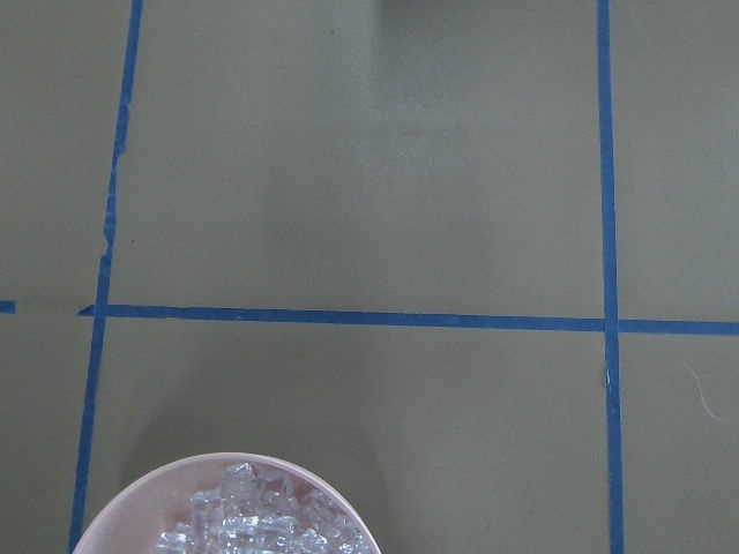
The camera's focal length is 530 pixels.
the surface at (493, 21) observed depth ... 45.5 cm
the surface at (188, 398) depth value ... 42.0 cm
the surface at (221, 435) distance from viewpoint ... 41.4 cm
measured depth of the surface at (97, 89) ... 46.1 cm
